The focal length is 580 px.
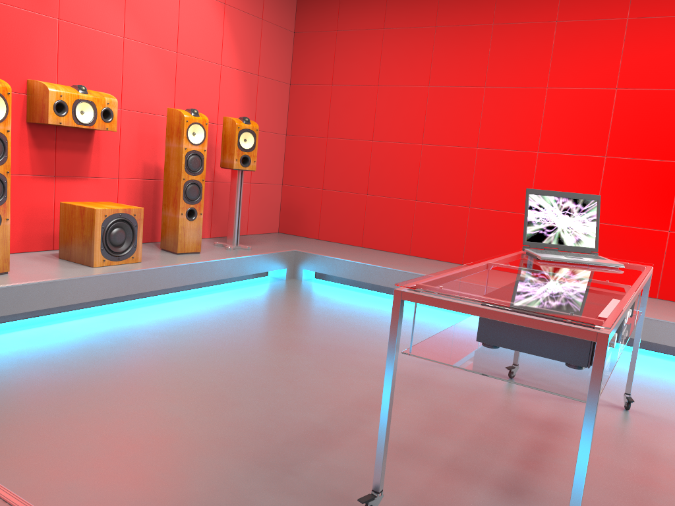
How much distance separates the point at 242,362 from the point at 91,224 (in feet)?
4.52

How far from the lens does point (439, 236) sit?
5147 millimetres

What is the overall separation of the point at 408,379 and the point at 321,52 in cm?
381

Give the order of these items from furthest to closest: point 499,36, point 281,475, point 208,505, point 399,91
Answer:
point 399,91 > point 499,36 > point 281,475 > point 208,505

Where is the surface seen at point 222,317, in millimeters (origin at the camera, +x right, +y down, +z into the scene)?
(-713, 402, 3622)

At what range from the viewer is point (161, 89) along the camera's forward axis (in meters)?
4.51

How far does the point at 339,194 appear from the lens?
5651 millimetres

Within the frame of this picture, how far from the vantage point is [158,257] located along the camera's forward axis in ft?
13.3

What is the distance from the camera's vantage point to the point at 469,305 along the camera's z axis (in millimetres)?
1506

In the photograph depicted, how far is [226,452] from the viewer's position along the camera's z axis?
78.4 inches

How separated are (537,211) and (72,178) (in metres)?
3.05

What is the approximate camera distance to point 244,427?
7.16 ft

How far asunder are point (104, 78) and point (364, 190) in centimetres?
244

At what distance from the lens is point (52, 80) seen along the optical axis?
3760mm

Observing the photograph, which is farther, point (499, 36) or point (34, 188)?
point (499, 36)

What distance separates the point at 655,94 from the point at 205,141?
3.26 m

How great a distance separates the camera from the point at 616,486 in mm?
2009

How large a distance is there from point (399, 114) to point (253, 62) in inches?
55.6

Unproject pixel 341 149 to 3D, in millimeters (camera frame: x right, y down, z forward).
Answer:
(41, -988, 5597)

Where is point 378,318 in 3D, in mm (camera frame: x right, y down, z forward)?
(279, 445, 3965)

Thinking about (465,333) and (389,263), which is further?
(389,263)

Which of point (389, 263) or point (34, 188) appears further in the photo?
point (389, 263)

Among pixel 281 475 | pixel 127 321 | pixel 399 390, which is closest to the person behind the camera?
pixel 281 475
